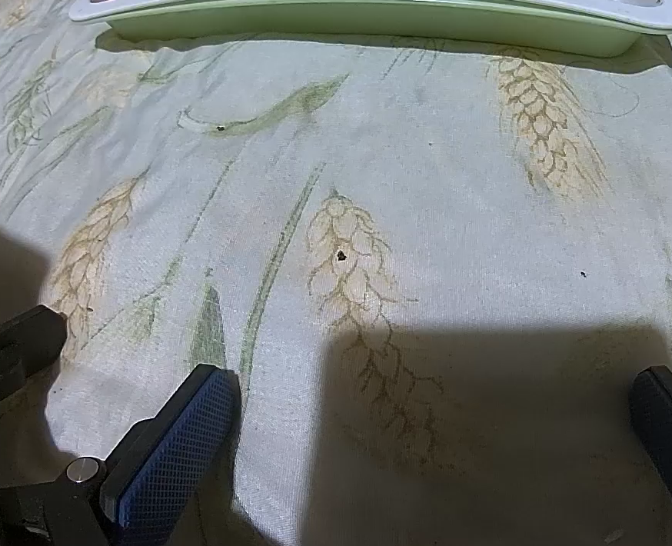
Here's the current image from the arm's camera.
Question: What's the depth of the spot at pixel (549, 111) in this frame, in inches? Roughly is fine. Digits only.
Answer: 6

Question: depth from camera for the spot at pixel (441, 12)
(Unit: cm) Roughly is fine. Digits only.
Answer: 16

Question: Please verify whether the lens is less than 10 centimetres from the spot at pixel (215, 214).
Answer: no

